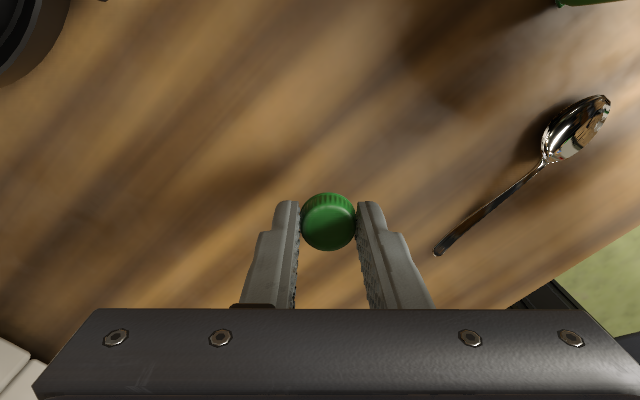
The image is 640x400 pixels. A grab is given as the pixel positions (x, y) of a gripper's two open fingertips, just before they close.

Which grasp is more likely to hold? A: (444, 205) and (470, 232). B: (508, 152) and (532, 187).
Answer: B

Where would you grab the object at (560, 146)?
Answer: [[507, 155], [532, 185]]

